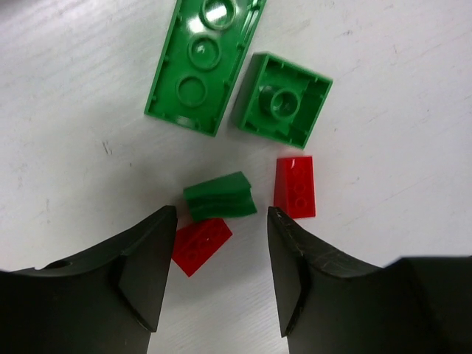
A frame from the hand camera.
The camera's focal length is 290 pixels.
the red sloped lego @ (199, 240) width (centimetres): 2
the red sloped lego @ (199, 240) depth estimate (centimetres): 15
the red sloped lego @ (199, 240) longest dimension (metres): 0.03
